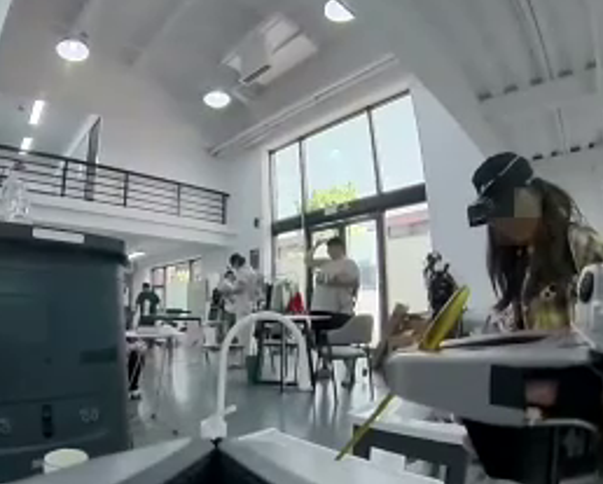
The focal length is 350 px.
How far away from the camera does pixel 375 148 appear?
6046mm

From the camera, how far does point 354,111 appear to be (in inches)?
249.05

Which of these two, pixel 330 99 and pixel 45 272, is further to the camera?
pixel 330 99

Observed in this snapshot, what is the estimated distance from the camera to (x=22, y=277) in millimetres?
637

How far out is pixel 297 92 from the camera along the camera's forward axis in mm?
6094

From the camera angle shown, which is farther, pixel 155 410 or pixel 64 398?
pixel 155 410

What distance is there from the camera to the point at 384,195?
5.848 m

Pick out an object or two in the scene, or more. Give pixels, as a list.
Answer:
- cup (68, 459)

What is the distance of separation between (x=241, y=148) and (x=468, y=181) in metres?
4.539

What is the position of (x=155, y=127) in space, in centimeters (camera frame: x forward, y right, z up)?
(636.0, -277.0, 231.9)

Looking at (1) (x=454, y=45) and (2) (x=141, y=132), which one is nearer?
(1) (x=454, y=45)

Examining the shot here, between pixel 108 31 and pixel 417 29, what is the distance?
499.2 cm

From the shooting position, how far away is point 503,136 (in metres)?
3.286

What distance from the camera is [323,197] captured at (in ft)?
21.583

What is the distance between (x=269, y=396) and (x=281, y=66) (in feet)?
17.829

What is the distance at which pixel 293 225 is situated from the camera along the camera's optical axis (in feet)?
22.443

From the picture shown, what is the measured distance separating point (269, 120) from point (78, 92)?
3548mm

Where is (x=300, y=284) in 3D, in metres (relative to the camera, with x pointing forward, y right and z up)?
(6.555, -0.010, -0.775)
